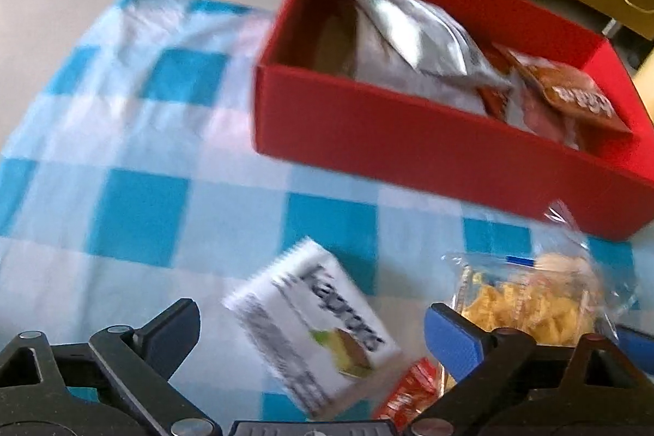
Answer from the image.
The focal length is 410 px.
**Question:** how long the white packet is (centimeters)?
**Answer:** 8.1 centimeters.

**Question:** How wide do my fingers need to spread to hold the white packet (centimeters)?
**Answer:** 5.7 centimeters.

